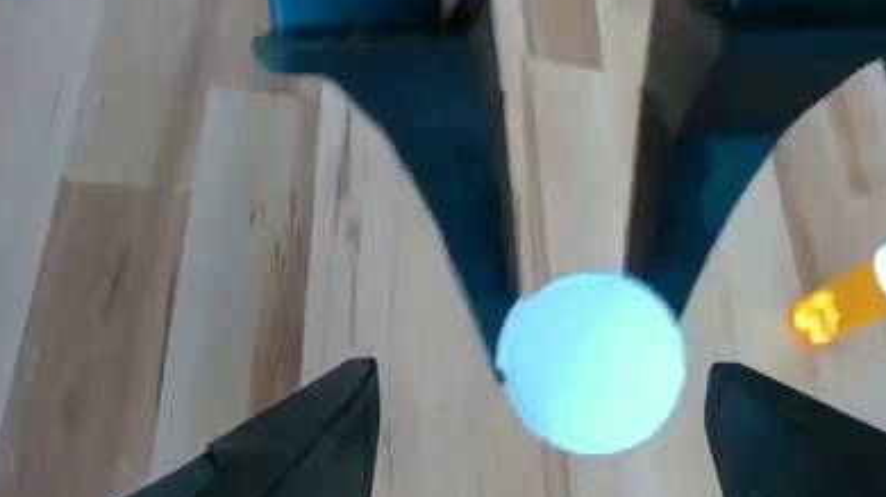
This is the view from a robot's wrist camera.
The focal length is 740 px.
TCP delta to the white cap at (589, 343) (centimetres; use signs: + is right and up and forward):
(0.4, 0.9, 0.0)
